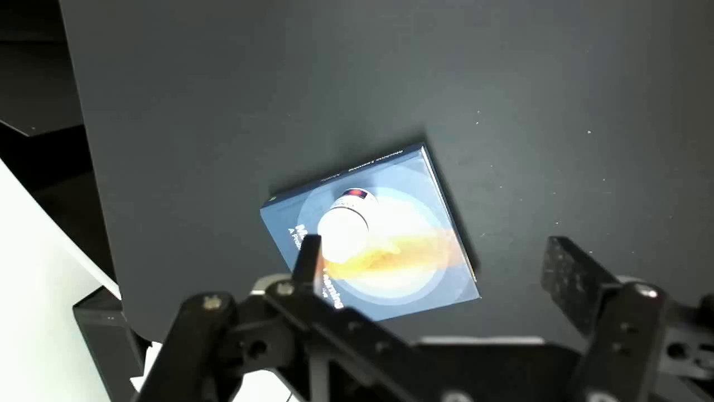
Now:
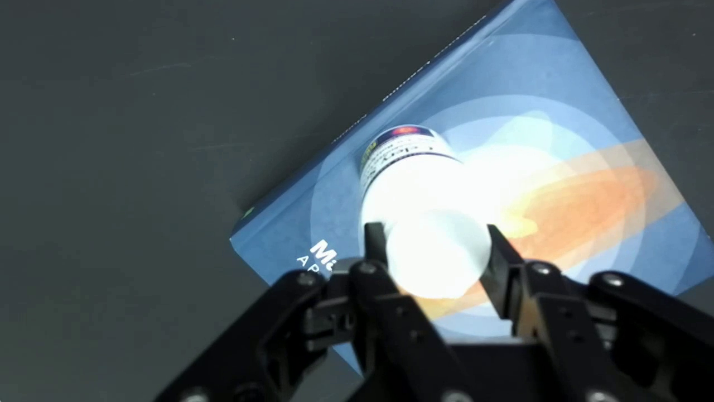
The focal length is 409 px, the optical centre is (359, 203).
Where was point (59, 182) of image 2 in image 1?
[183, 150]
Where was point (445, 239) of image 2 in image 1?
[334, 246]
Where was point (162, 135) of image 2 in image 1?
[242, 146]
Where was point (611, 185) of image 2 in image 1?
[436, 245]
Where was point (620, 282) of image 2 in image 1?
on the gripper
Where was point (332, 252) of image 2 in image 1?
[305, 231]
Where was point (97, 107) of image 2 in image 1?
[215, 122]
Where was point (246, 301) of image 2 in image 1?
[258, 239]
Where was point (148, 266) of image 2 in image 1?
[214, 205]
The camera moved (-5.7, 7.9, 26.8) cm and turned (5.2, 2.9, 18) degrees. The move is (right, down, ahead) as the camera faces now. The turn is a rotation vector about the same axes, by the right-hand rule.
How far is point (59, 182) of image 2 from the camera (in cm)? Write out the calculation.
In image 1: (183, 150)
Lens distortion: small
Without the rotation = (183, 150) rotated by (-5.2, -2.9, -18) degrees = (156, 247)
Parallax in x = 156 - 59 = 97 px
Pixels from centre = 156 - 359 = -203 px
Depth = (focal length * move right - pixels from centre * move ahead) / parallax = (409 * (-5.7) - (-203) * 26.8) / 97 = (-2331.3 - (-5440.4)) / 97 = 3109.1 / 97 = 32.1 cm
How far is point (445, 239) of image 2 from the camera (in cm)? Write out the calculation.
In image 1: (334, 246)
Lens distortion: small
Without the rotation = (334, 246) rotated by (-5.2, -2.9, -18) degrees = (334, 293)
Parallax in x = 334 - 445 = -111 px
Pixels from centre = 334 - 359 = -25 px
Depth = (focal length * move right - pixels from centre * move ahead) / parallax = (409 * (-5.7) - (-25) * 26.8) / (-111) = (-2331.3 - (-670)) / (-111) = -1661.3 / (-111) = 15.0 cm
